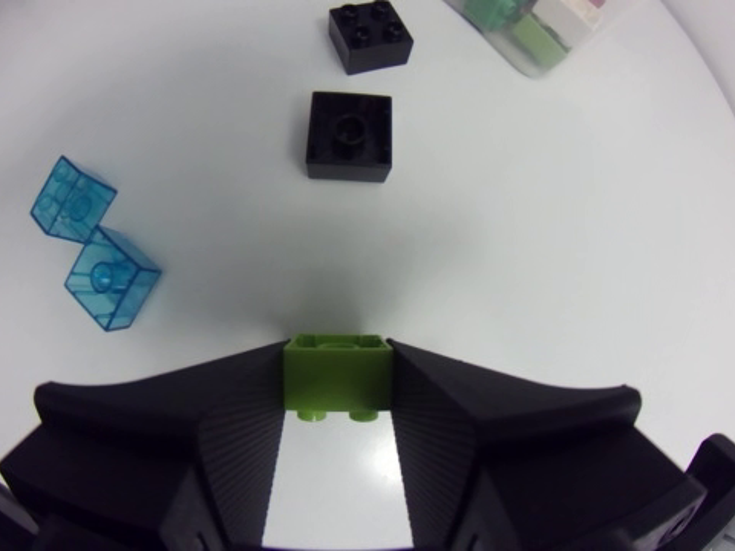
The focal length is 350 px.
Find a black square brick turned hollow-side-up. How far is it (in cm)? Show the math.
Pixel: (348, 147)
Endpoints: (307, 134), (391, 139)
Size in the image = √((391 - 307)² + (139 - 134)²) = 84 px
Actual size ≈ 3.2 cm
Depth = focal length · actual size / size in the image = 350 · 3.2 / 84 = 13.3 cm
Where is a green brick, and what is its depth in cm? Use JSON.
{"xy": [334, 365], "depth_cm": 9.3}
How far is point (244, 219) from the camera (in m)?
0.142
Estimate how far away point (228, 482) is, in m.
0.049
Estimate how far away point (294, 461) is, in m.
0.131
